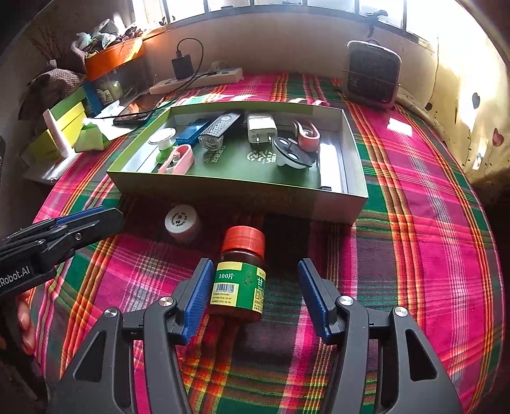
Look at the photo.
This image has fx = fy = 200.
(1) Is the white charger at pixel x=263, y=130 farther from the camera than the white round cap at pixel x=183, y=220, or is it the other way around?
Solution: The white charger
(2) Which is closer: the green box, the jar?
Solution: The jar
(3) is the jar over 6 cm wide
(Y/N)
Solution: N
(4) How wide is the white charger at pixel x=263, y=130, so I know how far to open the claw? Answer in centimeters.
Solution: 3 cm
